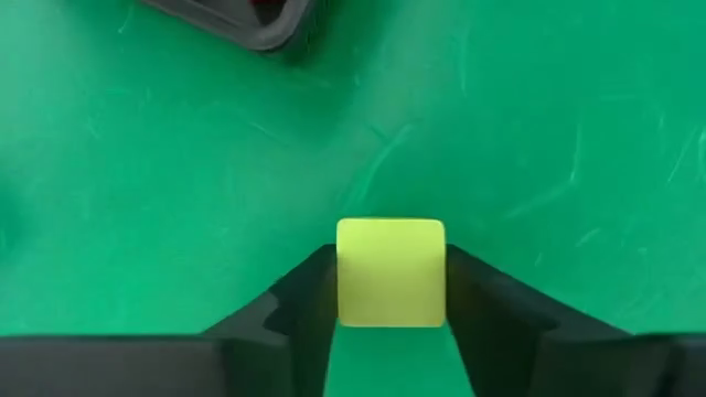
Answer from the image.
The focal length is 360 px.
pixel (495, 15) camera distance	131 mm
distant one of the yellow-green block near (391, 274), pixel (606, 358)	the yellow-green block near (391, 274)
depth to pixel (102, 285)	135 mm
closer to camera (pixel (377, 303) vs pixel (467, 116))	pixel (377, 303)
